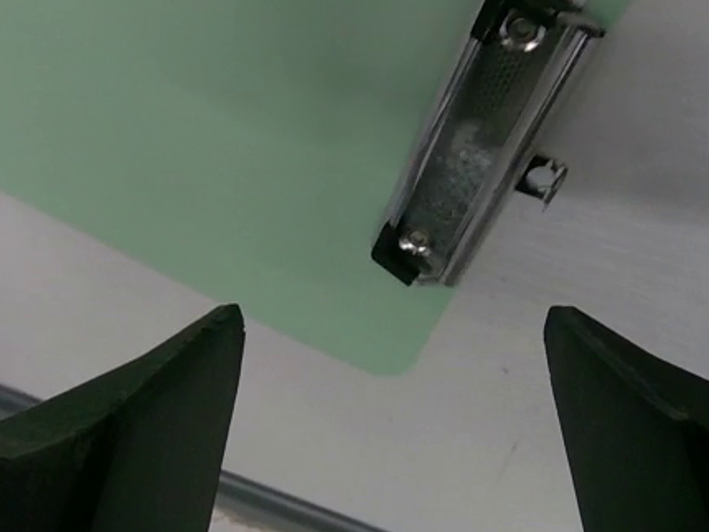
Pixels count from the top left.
What sign is the clip's horizontal offset from centre if leftward counts as positive, positive or negative?

Negative.

To slide the clip away from the centre of the photo, which side of it should I push, left or right?

Left.

